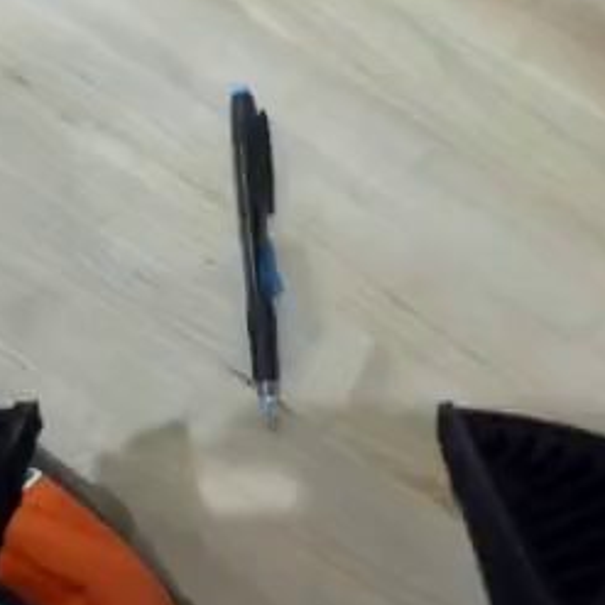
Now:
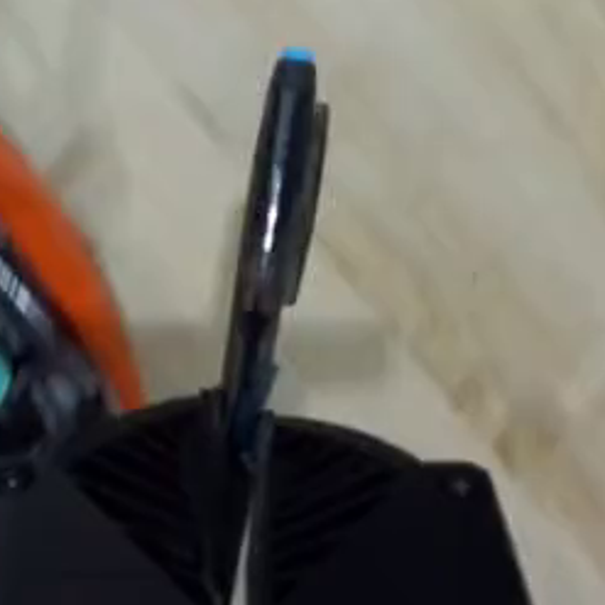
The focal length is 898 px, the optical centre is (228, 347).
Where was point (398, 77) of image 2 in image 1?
[457, 286]
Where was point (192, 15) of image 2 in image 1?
[220, 295]
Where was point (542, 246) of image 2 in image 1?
out of view
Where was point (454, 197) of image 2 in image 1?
[562, 395]
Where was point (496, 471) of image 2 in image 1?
out of view
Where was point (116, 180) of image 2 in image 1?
[186, 486]
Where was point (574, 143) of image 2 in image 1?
out of view
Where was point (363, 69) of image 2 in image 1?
[417, 291]
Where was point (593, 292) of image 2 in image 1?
out of view
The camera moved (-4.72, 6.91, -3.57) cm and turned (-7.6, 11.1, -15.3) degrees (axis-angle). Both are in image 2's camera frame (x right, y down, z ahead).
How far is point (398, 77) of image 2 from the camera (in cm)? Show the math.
Match in image 1: (457, 286)
Lens distortion: small
Corrected for the turn = (457, 286) rotated by (7.6, -11.1, 15.3) degrees = (305, 209)
Disparity in y = 209 - 77 = 132 px
Pixels from centre = 209 - 347 = -138 px
Depth = (focal length * move down - pixels from centre * move ahead) / disparity = (898 * 6.91 - (-138) * (-3.57)) / 132 = (6205.18 - 492.66) / 132 = 5712.52 / 132 = 43.3 cm
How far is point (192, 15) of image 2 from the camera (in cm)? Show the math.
Match in image 1: (220, 295)
Lens distortion: small
Corrected for the turn = (220, 295) rotated by (7.6, -11.1, 15.3) degrees = (75, 149)
Disparity in y = 149 - 15 = 134 px
Pixels from centre = 149 - 347 = -198 px
Depth = (focal length * move down - pixels from centre * move ahead) / disparity = (898 * 6.91 - (-198) * (-3.57)) / 134 = (6205.18 - 706.86) / 134 = 5498.32 / 134 = 41.0 cm
